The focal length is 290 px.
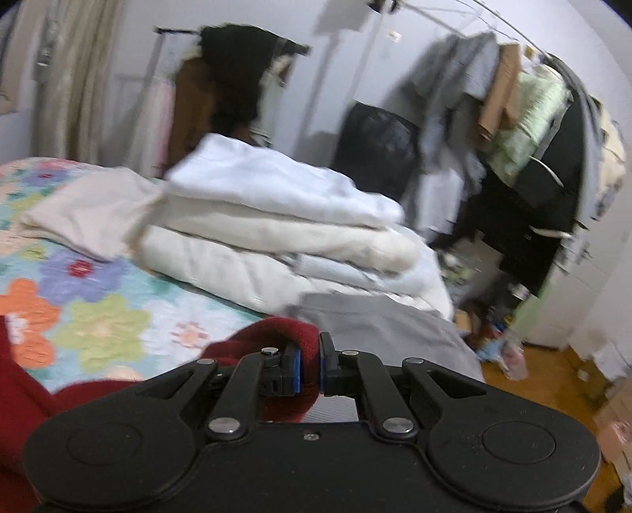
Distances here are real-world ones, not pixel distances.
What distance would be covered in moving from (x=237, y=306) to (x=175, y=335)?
0.343 ft

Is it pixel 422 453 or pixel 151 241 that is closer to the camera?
pixel 422 453

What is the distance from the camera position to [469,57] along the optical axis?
0.725 metres

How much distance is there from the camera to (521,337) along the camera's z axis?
5.905 ft

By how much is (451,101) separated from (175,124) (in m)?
1.006

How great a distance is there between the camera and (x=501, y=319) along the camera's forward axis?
1.576 meters

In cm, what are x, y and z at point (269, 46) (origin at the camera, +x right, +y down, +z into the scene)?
(-13.9, -77.8, 78.1)

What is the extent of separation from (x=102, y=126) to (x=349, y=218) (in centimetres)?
149.1

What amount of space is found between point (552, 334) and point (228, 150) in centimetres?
272.6

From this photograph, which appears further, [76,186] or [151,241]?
[76,186]

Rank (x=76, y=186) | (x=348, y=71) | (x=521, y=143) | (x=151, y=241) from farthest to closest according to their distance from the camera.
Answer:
1. (x=348, y=71)
2. (x=521, y=143)
3. (x=76, y=186)
4. (x=151, y=241)

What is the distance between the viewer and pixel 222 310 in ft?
1.311

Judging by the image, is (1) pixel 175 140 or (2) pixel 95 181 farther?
(1) pixel 175 140

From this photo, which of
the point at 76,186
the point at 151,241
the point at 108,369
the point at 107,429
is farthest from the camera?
the point at 76,186

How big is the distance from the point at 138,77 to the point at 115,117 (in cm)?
24.3

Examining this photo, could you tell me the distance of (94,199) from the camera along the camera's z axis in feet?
1.506

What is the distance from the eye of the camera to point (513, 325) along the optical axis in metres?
1.647

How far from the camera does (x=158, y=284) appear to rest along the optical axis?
15.62 inches

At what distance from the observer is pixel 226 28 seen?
74.0 cm

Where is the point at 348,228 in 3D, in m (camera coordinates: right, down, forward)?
(0.054, -0.065, 0.420)

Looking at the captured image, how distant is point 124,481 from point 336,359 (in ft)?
0.267

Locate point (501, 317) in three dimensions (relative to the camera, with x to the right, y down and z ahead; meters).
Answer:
(1.205, 0.278, 1.567)

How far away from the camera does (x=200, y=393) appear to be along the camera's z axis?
7.2 cm
